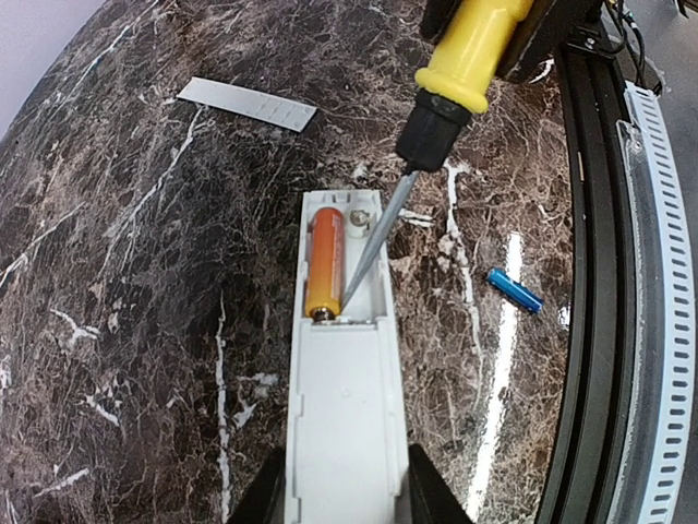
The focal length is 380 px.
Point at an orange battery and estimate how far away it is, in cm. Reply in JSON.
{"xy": [325, 278], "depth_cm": 11.2}
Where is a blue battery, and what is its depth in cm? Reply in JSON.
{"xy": [497, 277], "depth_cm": 23.0}
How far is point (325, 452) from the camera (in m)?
0.079
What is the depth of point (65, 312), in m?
0.262
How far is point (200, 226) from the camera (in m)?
0.274
